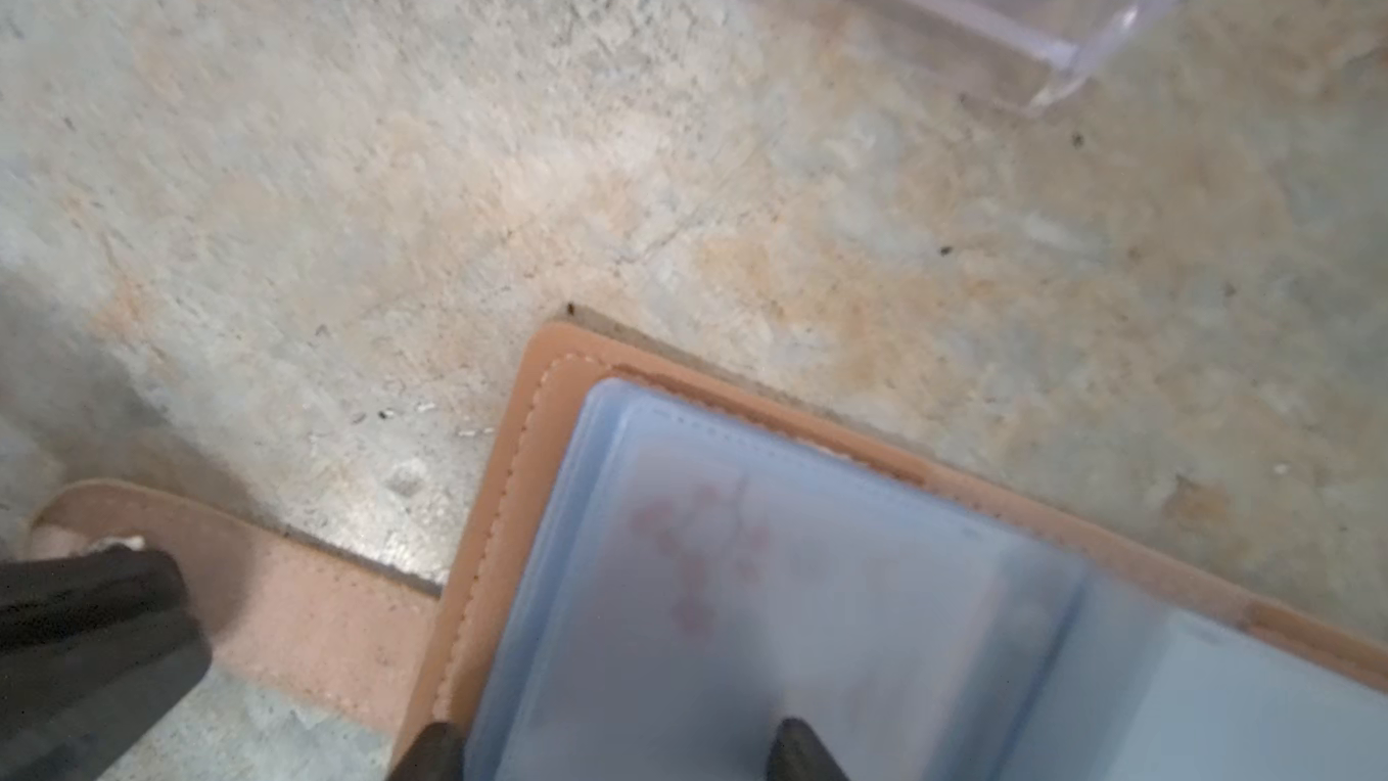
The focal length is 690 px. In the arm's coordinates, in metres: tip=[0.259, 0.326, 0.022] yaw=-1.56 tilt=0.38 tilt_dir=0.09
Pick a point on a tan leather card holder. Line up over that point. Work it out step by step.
Tan leather card holder: pixel (494, 473)
Going straight down, the gripper lands at: (613, 739)
Gap right in the picture ≈ -0.018 m
Gap up in the picture ≈ 0.034 m
Picture right, in the arm's axes = (cos(yaw), sin(yaw)) = (cos(-1.56), sin(-1.56)) = (0.011, -1.000)
Picture up, in the arm's axes = (-sin(yaw), cos(yaw)) = (1.000, 0.011)
Move = gap right × picture right + gap up × picture up = -0.018 × (0.011, -1.000) + 0.034 × (1.000, 0.011) = (0.034, 0.018) m
New position = tip + move = (0.259, 0.326) + (0.034, 0.018) = (0.293, 0.344) m
Length of the move = √(0.034² + 0.018²) = 0.038 m
Lined up before moving (within 0.02 m)? 0.038 ≥ 0.02, so no
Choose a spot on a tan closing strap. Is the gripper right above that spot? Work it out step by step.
Tan closing strap: pixel (314, 600)
Going straight down, the gripper lands at: (613, 739)
Gap right in the picture ≈ -0.045 m
Gap up in the picture ≈ 0.016 m
Picture right, in the arm's axes = (cos(yaw), sin(yaw)) = (cos(-1.56), sin(-1.56)) = (0.011, -1.000)
Picture up, in the arm's axes = (-sin(yaw), cos(yaw)) = (1.000, 0.011)
Move = gap right × picture right + gap up × picture up = -0.045 × (0.011, -1.000) + 0.016 × (1.000, 0.011) = (0.016, 0.045) m
New position = tip + move = (0.259, 0.326) + (0.016, 0.045) = (0.275, 0.371) m
Length of the move = √(0.016² + 0.045²) = 0.048 m
Lined up (within 0.02 m)? 0.048 ≥ 0.02, so no
